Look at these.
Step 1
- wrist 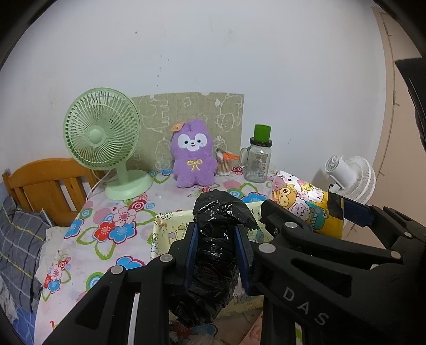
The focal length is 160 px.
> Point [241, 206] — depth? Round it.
12 centimeters
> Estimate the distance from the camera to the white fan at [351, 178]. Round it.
55 centimeters
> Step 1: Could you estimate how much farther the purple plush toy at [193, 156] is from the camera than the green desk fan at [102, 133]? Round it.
18 centimeters
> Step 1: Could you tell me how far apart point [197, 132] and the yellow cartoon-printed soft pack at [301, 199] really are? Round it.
44 centimeters
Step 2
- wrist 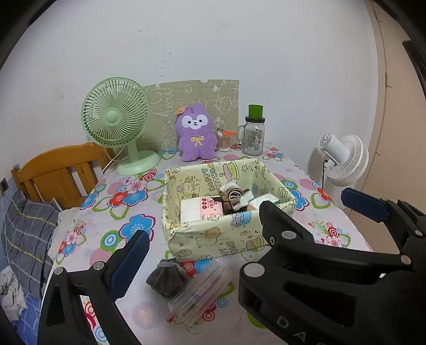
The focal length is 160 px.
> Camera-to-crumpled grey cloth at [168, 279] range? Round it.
19 centimeters
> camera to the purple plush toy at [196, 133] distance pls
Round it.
53 centimeters
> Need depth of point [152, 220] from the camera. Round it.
33 centimeters
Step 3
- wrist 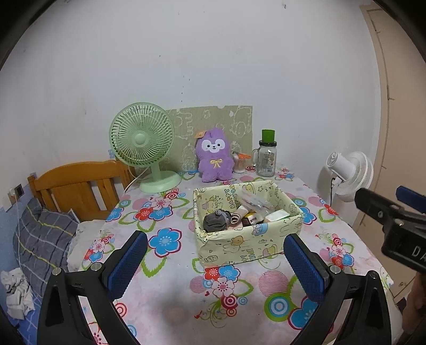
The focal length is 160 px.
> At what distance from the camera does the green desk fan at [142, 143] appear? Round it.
45 centimeters
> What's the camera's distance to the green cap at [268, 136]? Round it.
57 centimeters
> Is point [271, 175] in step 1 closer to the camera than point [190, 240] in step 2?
No
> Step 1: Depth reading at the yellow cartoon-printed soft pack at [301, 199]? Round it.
12 centimeters
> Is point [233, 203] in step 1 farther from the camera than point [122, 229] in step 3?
No
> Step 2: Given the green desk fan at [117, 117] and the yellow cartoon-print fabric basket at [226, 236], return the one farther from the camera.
The green desk fan
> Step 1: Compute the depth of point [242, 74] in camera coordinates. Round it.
47 centimeters
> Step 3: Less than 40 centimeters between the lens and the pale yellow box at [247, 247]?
Yes
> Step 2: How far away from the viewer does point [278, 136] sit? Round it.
71 centimeters
